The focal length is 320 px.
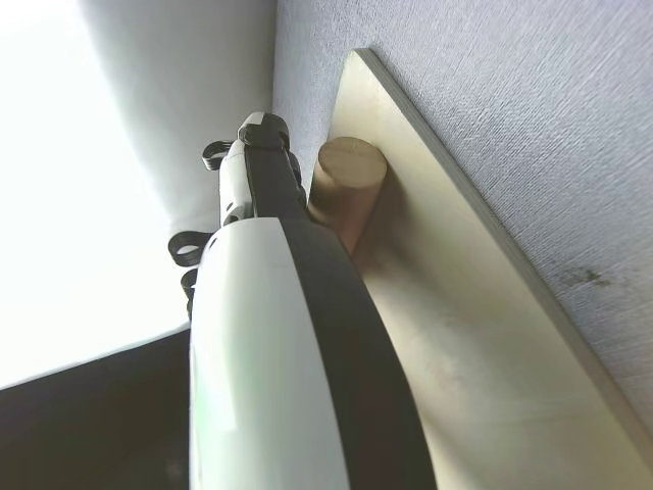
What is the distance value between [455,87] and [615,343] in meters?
0.081

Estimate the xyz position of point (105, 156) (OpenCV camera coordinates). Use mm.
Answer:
(-162, -80, 216)

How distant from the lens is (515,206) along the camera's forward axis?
8.9 cm

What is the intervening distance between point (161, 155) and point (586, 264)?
0.259 m

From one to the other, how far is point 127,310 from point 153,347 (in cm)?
15.9

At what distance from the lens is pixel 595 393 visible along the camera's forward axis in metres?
0.079

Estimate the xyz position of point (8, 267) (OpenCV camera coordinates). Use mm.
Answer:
(-275, -3, 254)

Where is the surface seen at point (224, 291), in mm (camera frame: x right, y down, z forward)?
(-23, 4, 66)

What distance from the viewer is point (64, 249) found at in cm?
26.5

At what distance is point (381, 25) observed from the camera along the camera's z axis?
11.2 centimetres

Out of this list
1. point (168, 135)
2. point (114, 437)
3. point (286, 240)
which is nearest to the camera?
point (286, 240)

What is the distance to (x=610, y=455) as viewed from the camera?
0.080m

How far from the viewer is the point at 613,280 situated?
72mm

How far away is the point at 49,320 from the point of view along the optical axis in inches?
12.72

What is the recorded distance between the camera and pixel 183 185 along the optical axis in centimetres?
26.1

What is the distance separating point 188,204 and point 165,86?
0.105 meters

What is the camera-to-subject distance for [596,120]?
0.065 meters

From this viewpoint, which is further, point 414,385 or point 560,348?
point 414,385

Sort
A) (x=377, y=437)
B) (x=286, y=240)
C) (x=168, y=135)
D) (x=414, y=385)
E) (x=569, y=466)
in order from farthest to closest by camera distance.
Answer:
(x=168, y=135), (x=414, y=385), (x=569, y=466), (x=286, y=240), (x=377, y=437)

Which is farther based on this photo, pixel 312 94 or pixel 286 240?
pixel 312 94

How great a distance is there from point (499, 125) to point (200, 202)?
25.9cm

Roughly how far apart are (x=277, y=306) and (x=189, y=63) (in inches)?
7.89

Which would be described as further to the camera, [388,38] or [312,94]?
[312,94]
